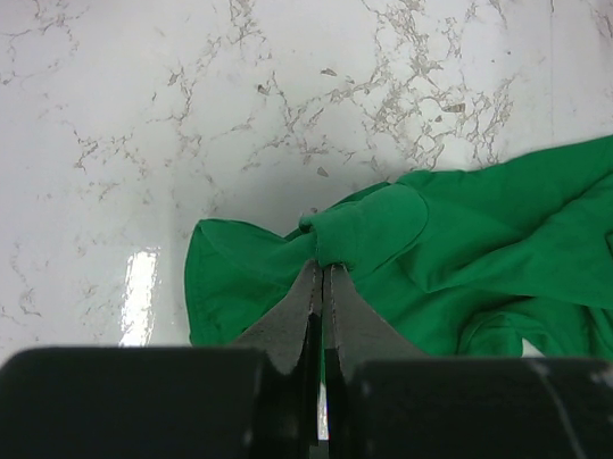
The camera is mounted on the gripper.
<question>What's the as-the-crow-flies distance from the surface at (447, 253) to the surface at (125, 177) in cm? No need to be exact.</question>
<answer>27</answer>
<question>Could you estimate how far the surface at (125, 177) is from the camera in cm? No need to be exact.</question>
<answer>35</answer>
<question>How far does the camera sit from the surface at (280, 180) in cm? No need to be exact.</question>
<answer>37</answer>
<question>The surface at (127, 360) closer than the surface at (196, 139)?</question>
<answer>yes</answer>
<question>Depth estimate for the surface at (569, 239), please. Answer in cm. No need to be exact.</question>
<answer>39</answer>
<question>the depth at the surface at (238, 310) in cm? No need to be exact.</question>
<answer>32</answer>
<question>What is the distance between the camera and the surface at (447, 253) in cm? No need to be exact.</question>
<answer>38</answer>
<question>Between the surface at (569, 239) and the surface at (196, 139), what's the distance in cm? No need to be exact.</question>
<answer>34</answer>
